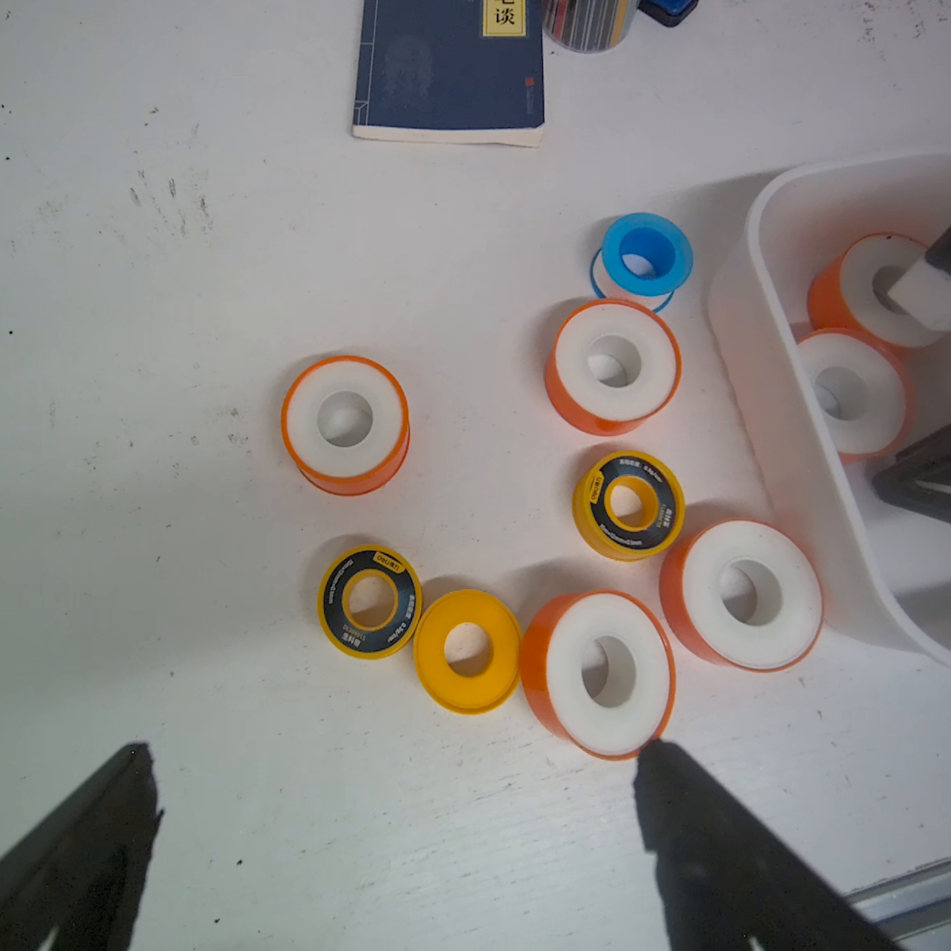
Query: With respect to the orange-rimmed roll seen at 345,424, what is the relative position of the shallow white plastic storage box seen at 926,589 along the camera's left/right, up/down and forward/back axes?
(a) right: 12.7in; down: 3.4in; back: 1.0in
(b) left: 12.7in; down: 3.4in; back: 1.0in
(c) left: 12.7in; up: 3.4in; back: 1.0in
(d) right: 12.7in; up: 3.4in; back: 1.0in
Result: a
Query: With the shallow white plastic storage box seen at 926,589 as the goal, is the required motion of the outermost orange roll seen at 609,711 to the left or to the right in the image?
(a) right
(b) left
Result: a
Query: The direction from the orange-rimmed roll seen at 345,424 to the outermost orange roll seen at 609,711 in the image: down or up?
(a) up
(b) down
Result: b
